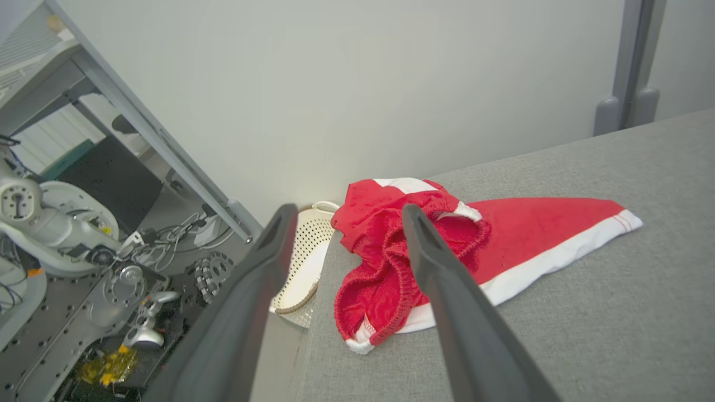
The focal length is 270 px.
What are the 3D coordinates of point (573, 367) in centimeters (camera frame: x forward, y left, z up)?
(17.3, -14.5, -11.6)

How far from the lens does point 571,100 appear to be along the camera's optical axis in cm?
53.2

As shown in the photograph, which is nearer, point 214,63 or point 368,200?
point 368,200

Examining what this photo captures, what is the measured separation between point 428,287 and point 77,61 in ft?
2.93

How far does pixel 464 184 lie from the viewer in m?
0.35

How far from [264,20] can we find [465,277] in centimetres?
59.4

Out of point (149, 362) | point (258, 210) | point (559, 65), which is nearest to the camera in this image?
point (559, 65)

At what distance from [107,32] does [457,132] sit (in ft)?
2.57

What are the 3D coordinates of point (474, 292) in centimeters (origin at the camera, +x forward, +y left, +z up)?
(6.9, -3.0, -2.5)

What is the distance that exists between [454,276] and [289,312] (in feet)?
2.08

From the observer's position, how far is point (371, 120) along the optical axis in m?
0.62

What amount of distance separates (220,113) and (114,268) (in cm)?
45.0

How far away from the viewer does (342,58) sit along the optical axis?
53.6 centimetres

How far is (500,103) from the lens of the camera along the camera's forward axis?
55.4 cm

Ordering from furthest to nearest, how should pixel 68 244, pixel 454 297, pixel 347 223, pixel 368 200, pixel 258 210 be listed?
pixel 258 210
pixel 68 244
pixel 368 200
pixel 347 223
pixel 454 297

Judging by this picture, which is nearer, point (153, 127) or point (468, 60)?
point (468, 60)

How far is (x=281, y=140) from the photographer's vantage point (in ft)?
2.26

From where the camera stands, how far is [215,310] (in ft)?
0.21

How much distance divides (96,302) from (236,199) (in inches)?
17.16

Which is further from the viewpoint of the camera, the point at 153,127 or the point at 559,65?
the point at 153,127

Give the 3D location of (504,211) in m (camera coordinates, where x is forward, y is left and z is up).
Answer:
(0.252, -0.138, -0.017)

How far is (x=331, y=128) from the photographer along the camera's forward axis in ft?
2.12

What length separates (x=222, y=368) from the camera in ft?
0.17
